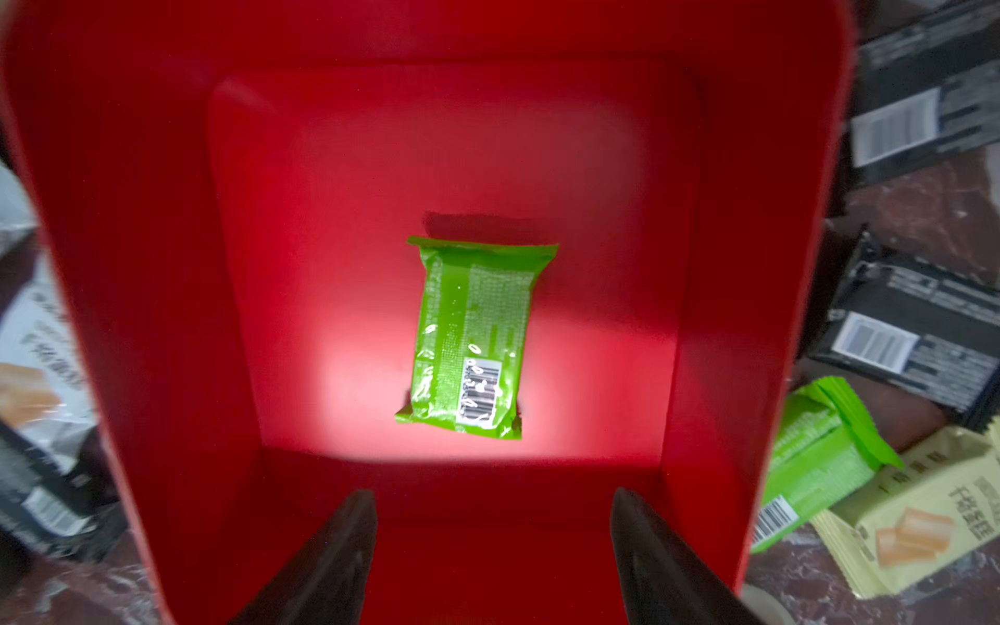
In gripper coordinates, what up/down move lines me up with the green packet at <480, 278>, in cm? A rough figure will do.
up 4
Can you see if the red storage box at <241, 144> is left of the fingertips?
yep
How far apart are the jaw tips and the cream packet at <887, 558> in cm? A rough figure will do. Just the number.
19
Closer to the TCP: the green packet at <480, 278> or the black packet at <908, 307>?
green packet
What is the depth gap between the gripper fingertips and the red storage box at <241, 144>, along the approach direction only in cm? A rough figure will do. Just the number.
8
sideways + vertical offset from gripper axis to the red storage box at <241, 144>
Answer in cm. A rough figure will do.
left 10 / up 8
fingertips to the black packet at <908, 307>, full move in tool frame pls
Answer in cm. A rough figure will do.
right 15 / up 3 / forward 5
